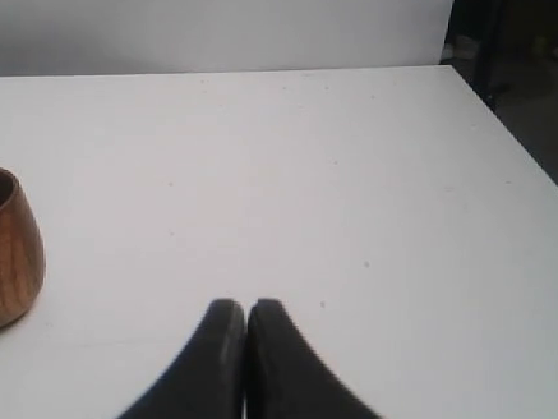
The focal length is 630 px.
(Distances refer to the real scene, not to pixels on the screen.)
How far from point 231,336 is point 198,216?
358 mm

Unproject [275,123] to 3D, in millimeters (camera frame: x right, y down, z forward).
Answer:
(-4, -81, 591)

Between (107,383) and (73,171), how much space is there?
0.747 feet

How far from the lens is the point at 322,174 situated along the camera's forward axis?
0.514m

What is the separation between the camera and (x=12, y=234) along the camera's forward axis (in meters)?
0.330

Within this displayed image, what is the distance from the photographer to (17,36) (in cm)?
68.3

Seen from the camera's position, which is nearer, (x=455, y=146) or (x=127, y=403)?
(x=127, y=403)

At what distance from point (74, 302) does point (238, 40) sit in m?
0.401

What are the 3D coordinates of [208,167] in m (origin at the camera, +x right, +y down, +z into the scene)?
(-0.058, -0.034, 0.518)

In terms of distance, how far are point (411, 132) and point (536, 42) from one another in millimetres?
2556

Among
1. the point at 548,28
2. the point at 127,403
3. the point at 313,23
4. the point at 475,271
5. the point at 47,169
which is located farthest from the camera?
the point at 548,28

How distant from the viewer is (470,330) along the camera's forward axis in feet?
1.232

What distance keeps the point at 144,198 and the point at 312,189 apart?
0.428ft

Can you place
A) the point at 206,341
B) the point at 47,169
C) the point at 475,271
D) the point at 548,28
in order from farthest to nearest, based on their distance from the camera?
1. the point at 548,28
2. the point at 47,169
3. the point at 475,271
4. the point at 206,341

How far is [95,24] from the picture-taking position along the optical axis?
677mm

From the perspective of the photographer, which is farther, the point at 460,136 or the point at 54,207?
the point at 460,136

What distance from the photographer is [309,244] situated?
1.433 feet

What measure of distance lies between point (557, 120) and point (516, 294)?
2.008 m

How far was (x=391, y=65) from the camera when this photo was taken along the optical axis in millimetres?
716

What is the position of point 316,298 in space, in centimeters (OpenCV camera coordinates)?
(2.3, 5.5, 39.2)

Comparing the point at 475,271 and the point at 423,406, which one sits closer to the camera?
the point at 423,406

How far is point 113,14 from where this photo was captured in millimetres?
671

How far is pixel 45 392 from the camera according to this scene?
0.322m
